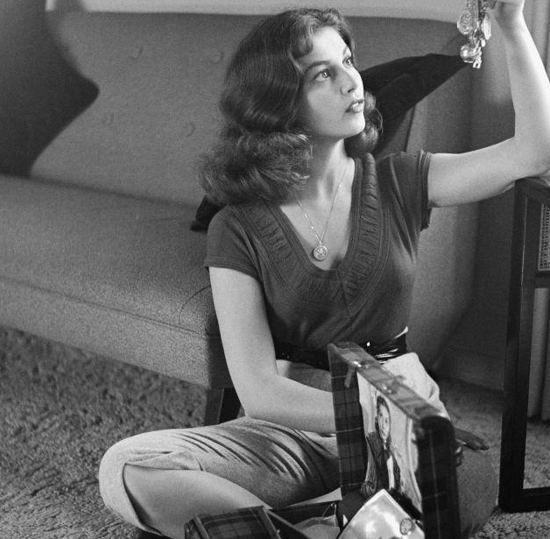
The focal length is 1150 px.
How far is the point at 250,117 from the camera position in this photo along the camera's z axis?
1940 mm

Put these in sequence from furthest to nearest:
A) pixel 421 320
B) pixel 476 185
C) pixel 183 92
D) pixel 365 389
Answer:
pixel 183 92, pixel 421 320, pixel 476 185, pixel 365 389

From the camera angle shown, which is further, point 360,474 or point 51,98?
point 51,98

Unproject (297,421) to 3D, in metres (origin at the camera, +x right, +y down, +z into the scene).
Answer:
(0.04, 0.25, 1.89)

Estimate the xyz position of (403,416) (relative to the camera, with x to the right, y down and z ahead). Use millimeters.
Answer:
(168, 193, 1497)

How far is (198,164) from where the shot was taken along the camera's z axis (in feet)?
7.16

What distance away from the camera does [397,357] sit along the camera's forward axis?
1990 millimetres

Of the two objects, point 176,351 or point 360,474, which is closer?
point 360,474

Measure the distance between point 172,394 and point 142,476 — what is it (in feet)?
3.42

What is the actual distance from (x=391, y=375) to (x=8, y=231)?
1436mm

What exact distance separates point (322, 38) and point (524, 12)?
90 centimetres

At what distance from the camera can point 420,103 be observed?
2552 millimetres

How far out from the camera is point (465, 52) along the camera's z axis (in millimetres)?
1865

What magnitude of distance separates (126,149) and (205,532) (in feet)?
5.59

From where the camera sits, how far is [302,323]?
194 centimetres

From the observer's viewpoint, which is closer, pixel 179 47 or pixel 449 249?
pixel 449 249

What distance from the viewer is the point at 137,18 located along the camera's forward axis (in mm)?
3352

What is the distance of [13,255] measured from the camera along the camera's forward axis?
266 centimetres

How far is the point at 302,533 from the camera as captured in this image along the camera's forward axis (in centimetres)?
163

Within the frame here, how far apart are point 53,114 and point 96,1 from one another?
564mm

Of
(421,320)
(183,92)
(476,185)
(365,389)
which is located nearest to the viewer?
(365,389)

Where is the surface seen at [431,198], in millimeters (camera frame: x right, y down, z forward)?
(280, -127, 2053)

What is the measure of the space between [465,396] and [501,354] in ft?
0.47
